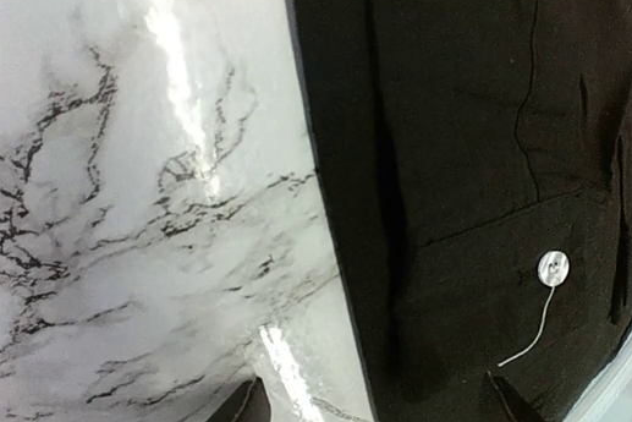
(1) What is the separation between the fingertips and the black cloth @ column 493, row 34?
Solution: I estimate 10.1 cm.
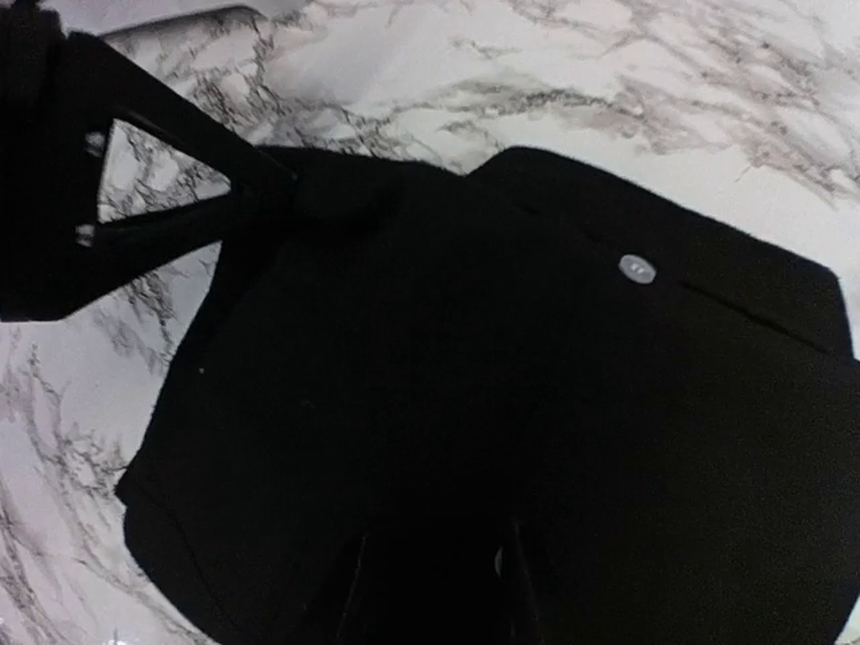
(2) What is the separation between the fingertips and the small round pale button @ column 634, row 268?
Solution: I estimate 11.6 cm.
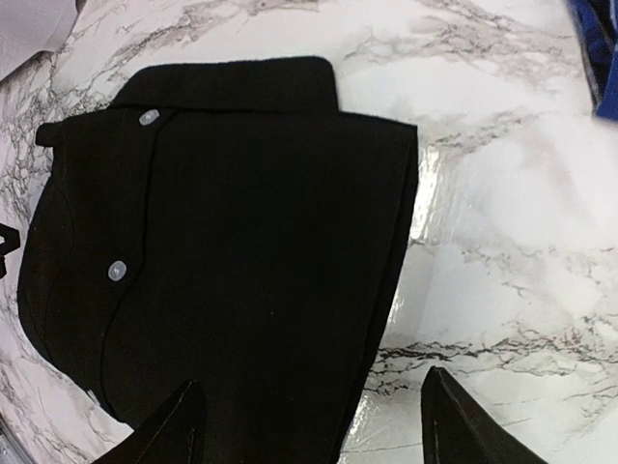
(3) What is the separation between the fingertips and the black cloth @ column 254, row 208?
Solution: I estimate 8.8 cm.
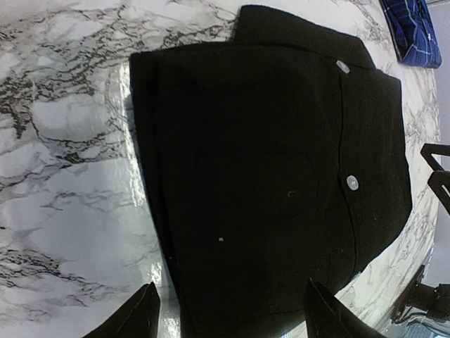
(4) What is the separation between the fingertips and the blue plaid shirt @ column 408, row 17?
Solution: I estimate 39.8 cm.
